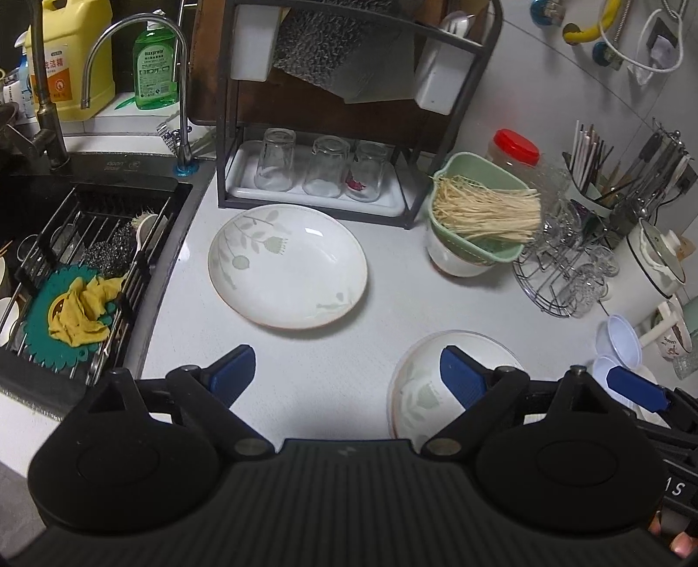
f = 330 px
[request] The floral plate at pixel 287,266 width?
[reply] ~18.4 centimetres
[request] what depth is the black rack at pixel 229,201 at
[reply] ~43.5 centimetres
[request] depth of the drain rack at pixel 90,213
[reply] ~45.9 centimetres
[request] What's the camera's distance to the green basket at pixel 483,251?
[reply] ~37.6 centimetres
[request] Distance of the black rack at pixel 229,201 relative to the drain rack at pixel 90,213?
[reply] ~30.9 centimetres
